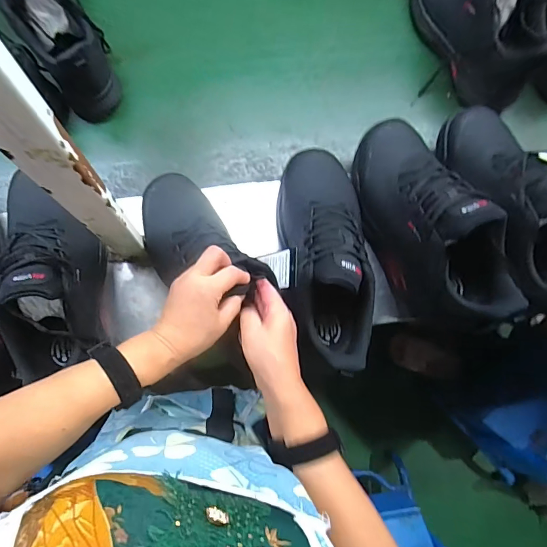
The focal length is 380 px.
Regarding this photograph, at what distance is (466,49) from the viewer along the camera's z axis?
653 millimetres

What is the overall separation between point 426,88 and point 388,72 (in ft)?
0.219

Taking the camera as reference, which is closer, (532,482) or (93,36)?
(93,36)

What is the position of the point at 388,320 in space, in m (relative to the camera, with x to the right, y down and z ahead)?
(0.172, 0.074, 0.598)

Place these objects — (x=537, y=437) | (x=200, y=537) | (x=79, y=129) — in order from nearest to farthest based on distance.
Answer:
(x=200, y=537) < (x=79, y=129) < (x=537, y=437)

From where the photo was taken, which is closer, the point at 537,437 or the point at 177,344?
the point at 177,344

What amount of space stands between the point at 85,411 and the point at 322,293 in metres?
0.348

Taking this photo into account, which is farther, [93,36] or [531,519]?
[531,519]

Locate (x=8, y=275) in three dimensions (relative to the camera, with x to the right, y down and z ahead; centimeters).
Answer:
(-29.7, 0.3, 39.6)

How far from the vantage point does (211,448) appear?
1.015ft

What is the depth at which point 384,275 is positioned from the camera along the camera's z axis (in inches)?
23.36

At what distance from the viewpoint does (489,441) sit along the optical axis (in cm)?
110.5

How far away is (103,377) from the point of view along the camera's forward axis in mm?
318

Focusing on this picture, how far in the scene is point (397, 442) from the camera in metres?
1.199

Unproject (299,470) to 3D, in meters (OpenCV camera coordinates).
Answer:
(0.022, 0.177, 0.329)

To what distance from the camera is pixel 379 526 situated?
0.309 m

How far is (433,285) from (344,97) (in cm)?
35.4

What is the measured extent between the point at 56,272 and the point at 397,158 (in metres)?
0.463

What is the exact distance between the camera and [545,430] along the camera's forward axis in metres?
1.046

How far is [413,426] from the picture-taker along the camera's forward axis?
1.210 m

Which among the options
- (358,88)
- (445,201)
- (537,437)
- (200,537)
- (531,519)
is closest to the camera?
(200,537)

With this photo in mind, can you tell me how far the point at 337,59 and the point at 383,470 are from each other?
3.662ft

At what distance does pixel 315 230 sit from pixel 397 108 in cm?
33.0
